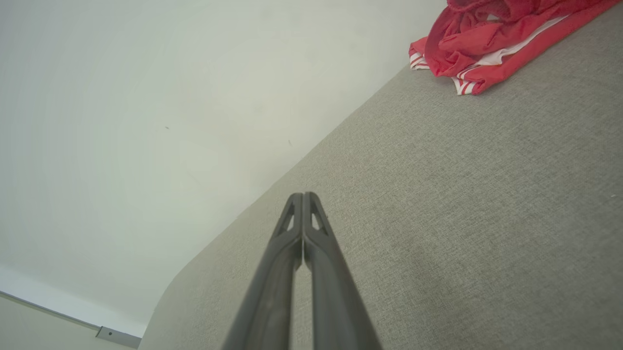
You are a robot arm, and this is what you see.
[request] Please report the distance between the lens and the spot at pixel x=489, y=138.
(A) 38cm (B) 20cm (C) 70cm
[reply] (B) 20cm
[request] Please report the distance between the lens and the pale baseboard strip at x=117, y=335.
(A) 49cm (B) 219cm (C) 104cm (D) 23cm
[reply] (C) 104cm
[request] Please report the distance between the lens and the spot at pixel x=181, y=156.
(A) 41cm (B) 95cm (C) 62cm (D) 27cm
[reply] (C) 62cm
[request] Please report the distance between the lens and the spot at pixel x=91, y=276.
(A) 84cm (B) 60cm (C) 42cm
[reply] (A) 84cm
